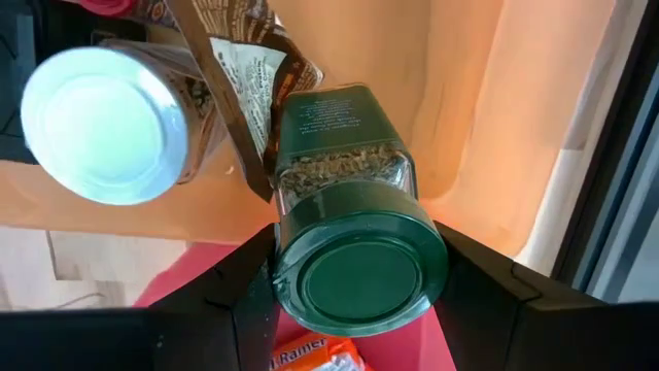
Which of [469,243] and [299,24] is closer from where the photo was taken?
[469,243]

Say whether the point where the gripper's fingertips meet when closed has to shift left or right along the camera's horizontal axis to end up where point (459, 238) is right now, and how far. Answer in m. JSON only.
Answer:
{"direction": "right", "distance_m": 0.025}

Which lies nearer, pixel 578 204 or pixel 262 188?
pixel 262 188

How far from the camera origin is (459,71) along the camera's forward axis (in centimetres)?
20.3

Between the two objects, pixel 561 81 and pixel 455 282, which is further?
pixel 561 81

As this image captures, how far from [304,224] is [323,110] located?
0.202 feet

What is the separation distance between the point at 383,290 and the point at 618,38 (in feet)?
0.758

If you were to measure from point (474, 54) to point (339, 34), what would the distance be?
8.2 cm

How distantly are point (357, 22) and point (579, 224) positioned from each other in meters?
0.212

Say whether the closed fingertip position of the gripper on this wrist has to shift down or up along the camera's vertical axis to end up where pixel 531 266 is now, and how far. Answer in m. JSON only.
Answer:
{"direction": "down", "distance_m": 0.046}

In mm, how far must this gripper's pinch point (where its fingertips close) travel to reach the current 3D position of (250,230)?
132

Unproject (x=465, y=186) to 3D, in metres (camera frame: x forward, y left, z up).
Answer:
(0.228, -0.094, -0.002)

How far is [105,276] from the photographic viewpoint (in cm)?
23.1

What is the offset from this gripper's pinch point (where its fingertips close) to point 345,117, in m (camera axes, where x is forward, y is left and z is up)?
(0.012, 0.004, 0.042)

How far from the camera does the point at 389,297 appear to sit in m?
0.087

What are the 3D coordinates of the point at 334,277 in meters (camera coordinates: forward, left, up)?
(0.083, -0.002, -0.023)

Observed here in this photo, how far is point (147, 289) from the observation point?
23.0cm

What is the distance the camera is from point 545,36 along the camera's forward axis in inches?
7.80

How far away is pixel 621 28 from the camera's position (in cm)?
20.1

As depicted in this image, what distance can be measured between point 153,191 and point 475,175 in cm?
19.7

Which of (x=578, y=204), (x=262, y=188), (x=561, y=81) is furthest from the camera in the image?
(x=578, y=204)

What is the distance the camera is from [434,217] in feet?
0.767

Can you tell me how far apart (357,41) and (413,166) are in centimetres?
12.0

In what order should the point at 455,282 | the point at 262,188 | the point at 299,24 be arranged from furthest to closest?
the point at 299,24 > the point at 262,188 > the point at 455,282

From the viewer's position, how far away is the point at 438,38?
0.196 meters

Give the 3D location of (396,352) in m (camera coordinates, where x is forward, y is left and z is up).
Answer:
(0.272, -0.056, -0.139)

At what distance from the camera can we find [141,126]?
95 millimetres
